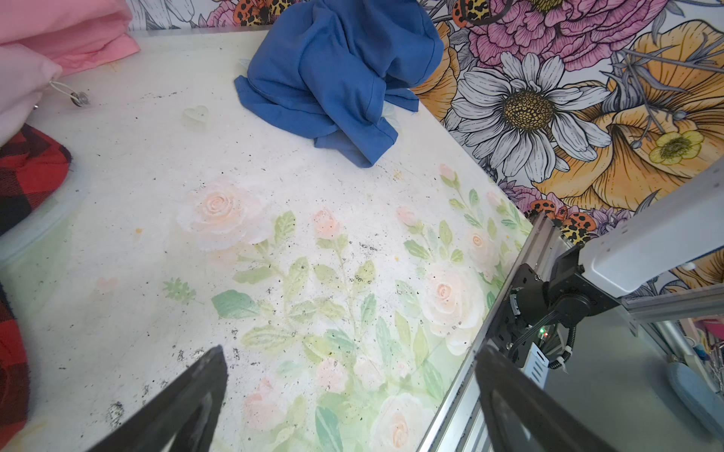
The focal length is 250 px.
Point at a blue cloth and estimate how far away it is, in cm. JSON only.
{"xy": [343, 55], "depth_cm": 43.7}
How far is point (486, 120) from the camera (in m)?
0.67
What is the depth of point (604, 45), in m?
0.48
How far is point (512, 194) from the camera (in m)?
0.70
